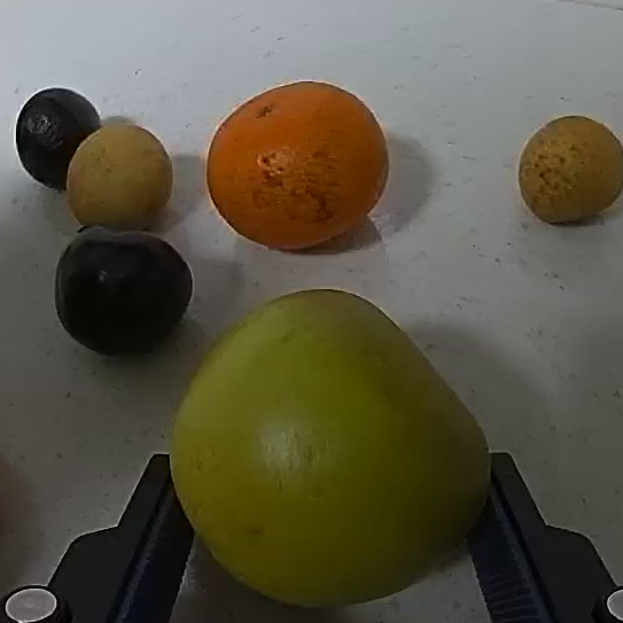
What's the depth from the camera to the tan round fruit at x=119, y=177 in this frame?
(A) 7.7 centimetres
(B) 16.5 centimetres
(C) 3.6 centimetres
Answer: (B)
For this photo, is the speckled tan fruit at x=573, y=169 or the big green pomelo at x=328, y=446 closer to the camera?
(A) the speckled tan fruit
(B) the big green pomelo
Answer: (B)
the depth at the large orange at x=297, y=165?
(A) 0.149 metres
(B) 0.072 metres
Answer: (A)
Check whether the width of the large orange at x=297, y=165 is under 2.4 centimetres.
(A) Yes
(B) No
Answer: (B)
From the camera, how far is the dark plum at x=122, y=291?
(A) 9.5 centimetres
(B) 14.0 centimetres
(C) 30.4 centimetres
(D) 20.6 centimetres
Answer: (B)
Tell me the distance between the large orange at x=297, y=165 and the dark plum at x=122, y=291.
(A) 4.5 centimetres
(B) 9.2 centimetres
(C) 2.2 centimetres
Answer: (A)
